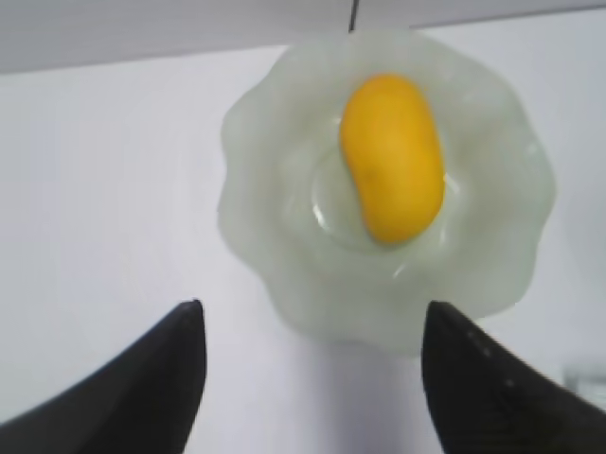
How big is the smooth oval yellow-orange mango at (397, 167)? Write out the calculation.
Actual span ≈ 10.7 cm
Opposite edges: (370, 79), (418, 233)
Span in pixels = √((418 - 370)² + (233 - 79)²) = 161 px
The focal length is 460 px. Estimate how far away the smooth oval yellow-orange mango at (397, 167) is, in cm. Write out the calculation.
Distance = focal length × actual span / span in pixels = 460 × 10.7 / 161 = 30.6 cm
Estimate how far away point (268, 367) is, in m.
0.325
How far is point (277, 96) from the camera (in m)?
0.307
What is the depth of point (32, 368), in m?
0.326
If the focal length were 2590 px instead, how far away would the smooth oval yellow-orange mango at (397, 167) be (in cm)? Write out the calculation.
Distance = focal length × actual span / span in pixels = 2590 × 10.7 / 161 = 172.1 cm
